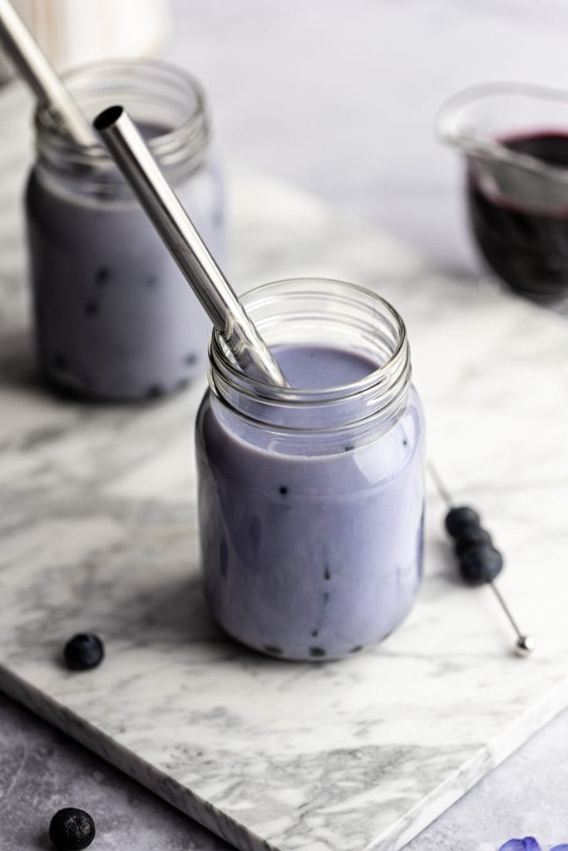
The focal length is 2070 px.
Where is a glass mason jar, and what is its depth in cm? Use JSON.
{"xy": [313, 475], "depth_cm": 68.4}
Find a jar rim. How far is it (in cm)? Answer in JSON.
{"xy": [319, 400], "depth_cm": 67.3}
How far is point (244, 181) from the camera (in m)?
0.984
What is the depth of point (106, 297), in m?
0.819
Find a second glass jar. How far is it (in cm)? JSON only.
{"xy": [116, 244], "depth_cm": 80.6}
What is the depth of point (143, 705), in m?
0.720
